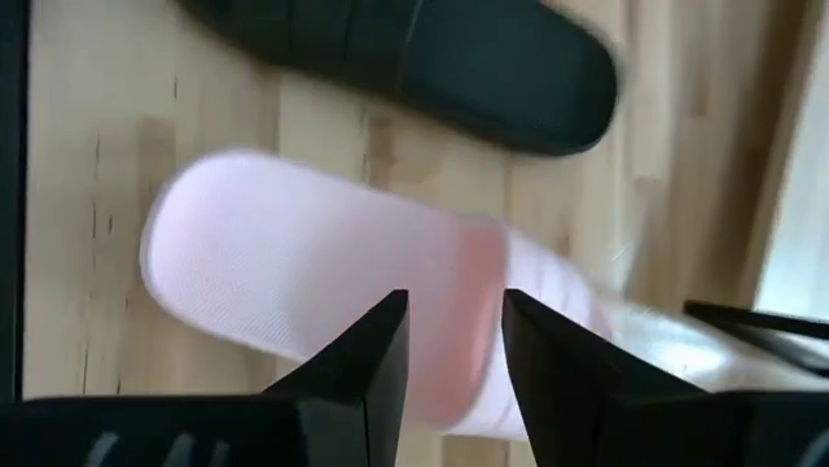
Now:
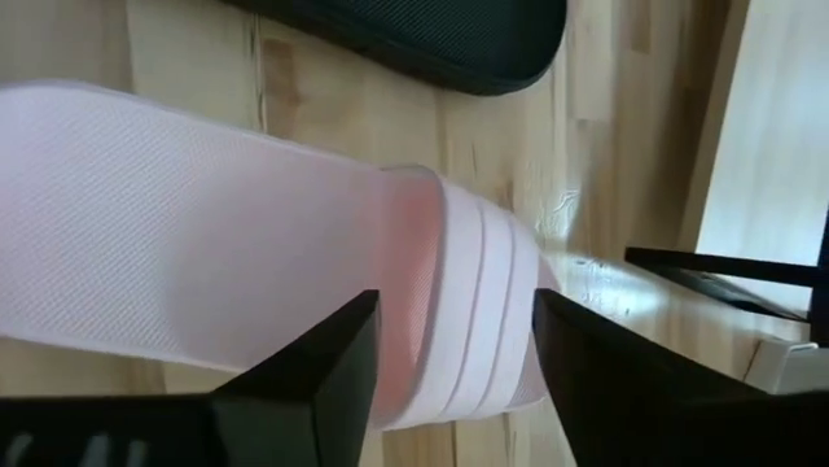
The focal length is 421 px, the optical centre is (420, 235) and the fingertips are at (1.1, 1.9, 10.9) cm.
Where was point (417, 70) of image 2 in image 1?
[490, 138]
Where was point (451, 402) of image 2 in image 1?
[505, 418]
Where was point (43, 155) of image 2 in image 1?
[224, 199]
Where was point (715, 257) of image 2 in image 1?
[775, 316]
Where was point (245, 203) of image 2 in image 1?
[350, 239]
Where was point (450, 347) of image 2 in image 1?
[503, 372]
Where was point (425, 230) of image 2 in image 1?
[490, 270]
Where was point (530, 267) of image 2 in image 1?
[581, 307]
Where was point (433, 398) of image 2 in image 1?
[488, 413]
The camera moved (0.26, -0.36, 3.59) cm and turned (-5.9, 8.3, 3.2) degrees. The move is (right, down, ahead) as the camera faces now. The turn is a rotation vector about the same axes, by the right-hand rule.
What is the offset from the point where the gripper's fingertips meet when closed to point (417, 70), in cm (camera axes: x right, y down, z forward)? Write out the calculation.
Same point in image 1: (490, 138)
Lens distortion: small
Corrected for the turn = (490, 138) rotated by (5.9, -8.3, -3.2) degrees = (423, 90)
Parallax in y = 90 - 70 = 20 px
Pixels from centre = 90 - 235 = -145 px
Depth = (focal length * move down - pixels from centre * move ahead) / parallax = (421 * (-0.36) - (-145) * 3.59) / 20 = (-151.56 - (-520.55)) / 20 = 368.99 / 20 = 18.4 cm
Right of the camera = (x - centre x) * depth / focal length = (417 - 420) * 18.4 / 421 = -0.1 cm
Down from the camera = (y - centre y) * depth / focal length = (70 - 235) * 18.4 / 421 = -7.2 cm
From the fingertips = (right, down, depth) - fingertips = (-0.1, -7.2, 18.4) - (1.1, 1.9, 10.9) = (-1.2, -9.1, 7.5) cm
Between the fingers? no
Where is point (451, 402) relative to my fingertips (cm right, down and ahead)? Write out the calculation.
Same point in image 1: (505, 418)
Lens distortion: small
Corrected for the turn = (505, 418) rotated by (5.9, -8.3, -3.2) degrees = (449, 362)
Parallax in y = 362 - 402 = -40 px
Pixels from centre = 362 - 235 = 127 px
Depth = (focal length * move down - pixels from centre * move ahead) / parallax = (421 * (-0.36) - 127 * 3.59) / (-40) = (-151.56 - 455.93) / (-40) = -607.49 / (-40) = 15.2 cm
Right of the camera = (x - centre x) * depth / focal length = (451 - 420) * 15.2 / 421 = 1.1 cm
Down from the camera = (y - centre y) * depth / focal length = (402 - 235) * 15.2 / 421 = 6.0 cm
From the fingertips = (right, down, depth) - fingertips = (1.1, 6.0, 15.2) - (1.1, 1.9, 10.9) = (0.0, 4.1, 4.3) cm
Between the fingers? no
